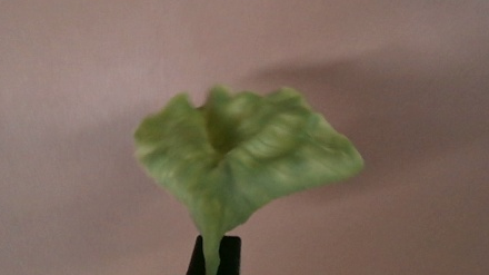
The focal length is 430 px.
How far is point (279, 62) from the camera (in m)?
0.290
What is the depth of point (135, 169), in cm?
31.0
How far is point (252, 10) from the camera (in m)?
0.287
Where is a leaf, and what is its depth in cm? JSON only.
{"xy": [242, 150], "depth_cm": 16.7}
